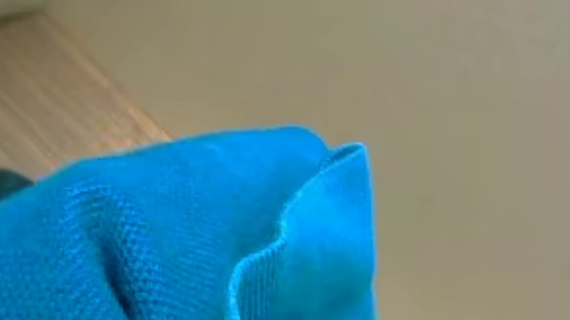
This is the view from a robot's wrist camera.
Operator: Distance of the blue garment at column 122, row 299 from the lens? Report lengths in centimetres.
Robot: about 8.5 cm
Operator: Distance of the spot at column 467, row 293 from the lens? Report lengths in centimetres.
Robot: about 44.9 cm
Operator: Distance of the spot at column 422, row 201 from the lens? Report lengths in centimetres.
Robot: about 44.5 cm
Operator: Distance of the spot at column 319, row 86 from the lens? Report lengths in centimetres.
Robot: about 45.3 cm
